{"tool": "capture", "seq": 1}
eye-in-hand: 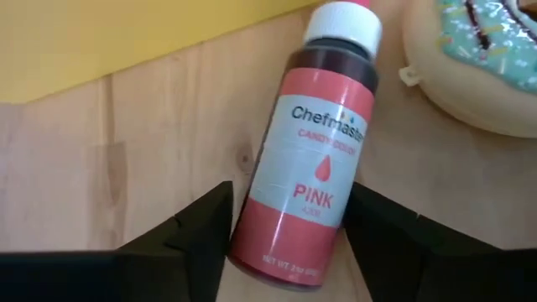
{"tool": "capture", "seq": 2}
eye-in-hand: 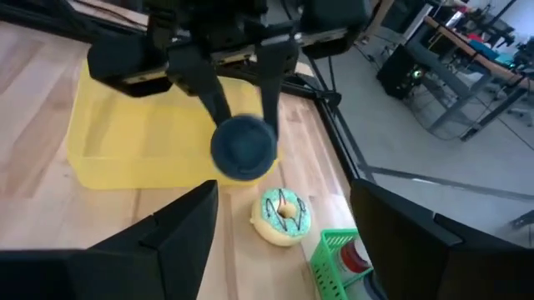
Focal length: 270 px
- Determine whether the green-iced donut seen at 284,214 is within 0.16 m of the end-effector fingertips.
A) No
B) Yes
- A) No
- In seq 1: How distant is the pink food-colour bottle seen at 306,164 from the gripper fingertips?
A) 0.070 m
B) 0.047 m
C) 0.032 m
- C) 0.032 m
